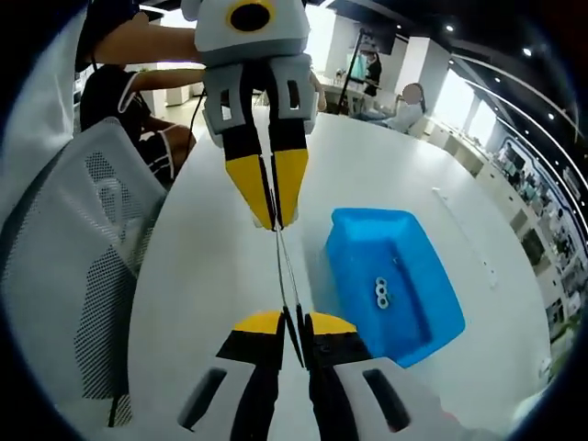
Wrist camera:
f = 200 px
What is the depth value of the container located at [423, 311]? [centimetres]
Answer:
Looks like 18.0 cm.
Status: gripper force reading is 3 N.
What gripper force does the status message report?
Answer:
The reported gripper force is 3 N.
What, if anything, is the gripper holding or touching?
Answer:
The gripper is holding a pair of thin metal tweezers.
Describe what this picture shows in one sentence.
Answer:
A fisheye view shows a gripper with yellow and black fingers and thin metal tweezers over a white table, beside a blue bin with small metal rings in it, in a busy office or lab.
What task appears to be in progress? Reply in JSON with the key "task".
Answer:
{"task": "using tweezers to pick up small metal rings from a blue bin"}
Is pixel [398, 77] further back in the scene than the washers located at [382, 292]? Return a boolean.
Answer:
True
